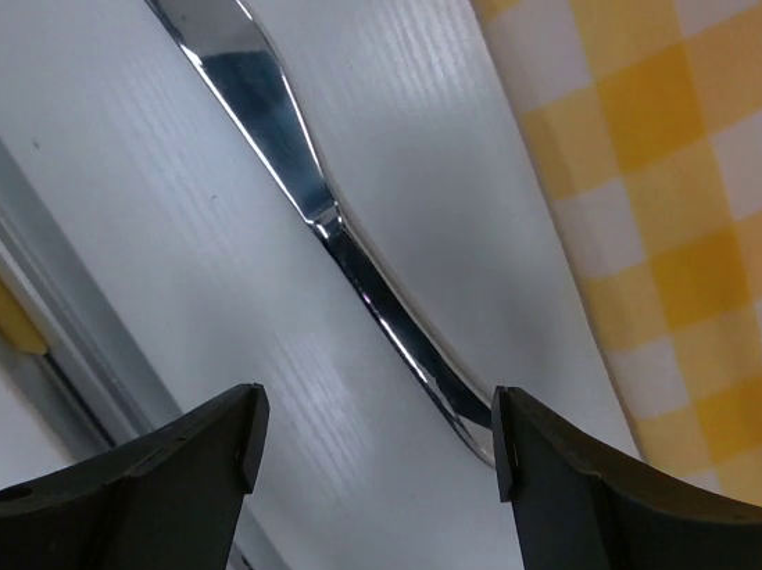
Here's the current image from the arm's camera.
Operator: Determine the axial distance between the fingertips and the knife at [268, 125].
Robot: About 2.7 inches.
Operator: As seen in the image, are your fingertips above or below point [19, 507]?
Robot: Above.
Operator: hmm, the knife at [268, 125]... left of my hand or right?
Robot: Left.
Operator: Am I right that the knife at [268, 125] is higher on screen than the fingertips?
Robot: Yes.
